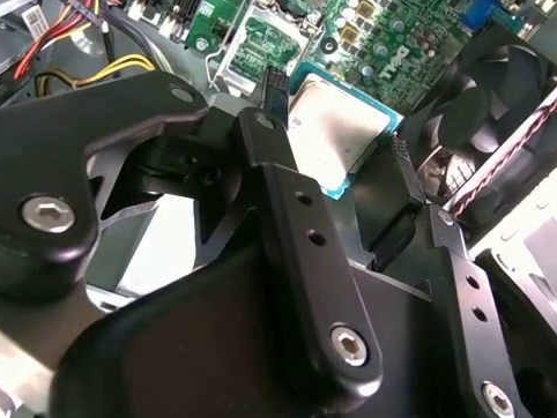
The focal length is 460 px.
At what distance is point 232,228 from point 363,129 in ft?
0.225

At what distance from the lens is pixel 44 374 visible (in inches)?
2.44

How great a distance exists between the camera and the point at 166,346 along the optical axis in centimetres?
6.1

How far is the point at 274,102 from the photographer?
131 millimetres

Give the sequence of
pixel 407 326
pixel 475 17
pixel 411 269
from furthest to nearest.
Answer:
pixel 475 17, pixel 411 269, pixel 407 326

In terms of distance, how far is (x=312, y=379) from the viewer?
0.063m

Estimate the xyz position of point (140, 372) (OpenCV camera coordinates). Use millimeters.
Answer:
(-17, 20, 57)

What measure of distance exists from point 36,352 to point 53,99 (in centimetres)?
4.8

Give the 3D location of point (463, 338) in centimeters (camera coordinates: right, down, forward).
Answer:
(3.4, 2.4, 8.1)

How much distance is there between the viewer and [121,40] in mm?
325

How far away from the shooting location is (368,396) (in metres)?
0.065

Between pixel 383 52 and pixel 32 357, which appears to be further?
pixel 383 52

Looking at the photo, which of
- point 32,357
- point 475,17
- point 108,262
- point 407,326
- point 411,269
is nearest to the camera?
point 32,357

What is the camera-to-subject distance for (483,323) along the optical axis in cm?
8.9

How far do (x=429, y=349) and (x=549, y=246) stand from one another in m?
0.301

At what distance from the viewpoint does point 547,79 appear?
19.1 cm

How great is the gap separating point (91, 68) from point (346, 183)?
25.4 cm

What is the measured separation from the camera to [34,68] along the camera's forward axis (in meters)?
0.322

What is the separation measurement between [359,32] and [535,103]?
0.149 m

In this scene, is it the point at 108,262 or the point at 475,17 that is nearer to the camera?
the point at 108,262

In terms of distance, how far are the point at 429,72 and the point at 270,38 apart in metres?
0.115

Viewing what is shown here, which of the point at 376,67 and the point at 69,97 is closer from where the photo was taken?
the point at 69,97

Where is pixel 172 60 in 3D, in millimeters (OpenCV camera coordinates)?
(-76, -107, 331)
